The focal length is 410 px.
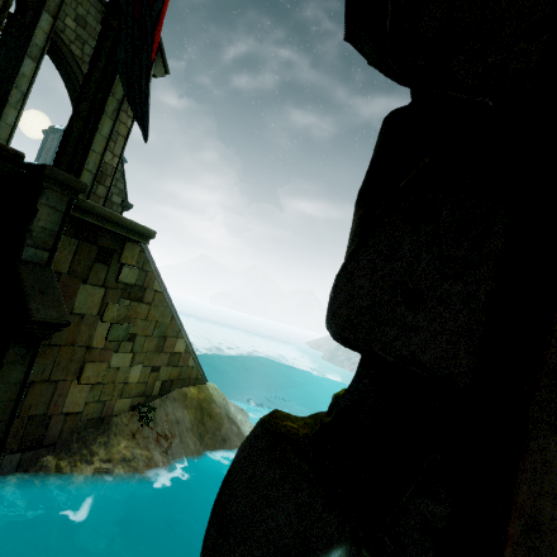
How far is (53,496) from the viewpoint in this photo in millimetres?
7479

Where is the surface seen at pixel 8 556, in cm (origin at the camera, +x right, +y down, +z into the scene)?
(-392, 404, 613)

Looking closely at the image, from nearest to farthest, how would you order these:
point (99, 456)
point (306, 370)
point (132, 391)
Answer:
point (99, 456) → point (132, 391) → point (306, 370)

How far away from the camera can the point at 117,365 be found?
9229 millimetres

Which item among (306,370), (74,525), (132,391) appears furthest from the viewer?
(306,370)

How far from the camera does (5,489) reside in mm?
7167

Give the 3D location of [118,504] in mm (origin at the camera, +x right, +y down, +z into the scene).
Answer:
(-3033, 4307, 7974)

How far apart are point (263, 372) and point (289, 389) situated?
15.2 metres

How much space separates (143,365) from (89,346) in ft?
6.22

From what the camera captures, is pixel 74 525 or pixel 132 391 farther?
pixel 132 391

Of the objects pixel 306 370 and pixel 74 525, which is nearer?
pixel 74 525

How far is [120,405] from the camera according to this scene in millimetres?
9638

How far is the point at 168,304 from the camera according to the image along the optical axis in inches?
408

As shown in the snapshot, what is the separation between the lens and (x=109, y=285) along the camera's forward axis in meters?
8.49

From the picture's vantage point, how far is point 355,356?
5181 cm

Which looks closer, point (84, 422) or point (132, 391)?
point (84, 422)

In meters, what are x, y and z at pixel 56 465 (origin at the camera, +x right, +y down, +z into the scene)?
(-4.27, 3.60, 8.04)

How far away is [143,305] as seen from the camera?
31.4 ft

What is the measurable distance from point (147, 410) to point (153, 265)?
11.9ft

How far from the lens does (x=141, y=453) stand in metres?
9.32

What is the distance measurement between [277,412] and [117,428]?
25.6 ft

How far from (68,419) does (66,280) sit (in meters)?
2.93

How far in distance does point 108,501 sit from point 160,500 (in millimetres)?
1073
